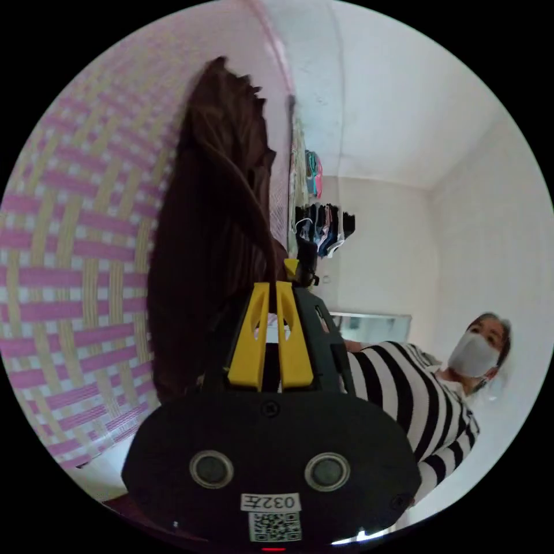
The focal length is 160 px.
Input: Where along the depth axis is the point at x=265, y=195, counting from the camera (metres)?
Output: Somewhere near 0.486 m.
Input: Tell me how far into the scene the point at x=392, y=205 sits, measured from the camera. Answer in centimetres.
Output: Close to 212.9 cm.
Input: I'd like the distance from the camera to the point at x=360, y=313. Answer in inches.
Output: Depth: 90.9 in.
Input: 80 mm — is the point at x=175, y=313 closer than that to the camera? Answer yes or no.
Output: No
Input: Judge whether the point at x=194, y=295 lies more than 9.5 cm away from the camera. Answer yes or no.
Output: Yes
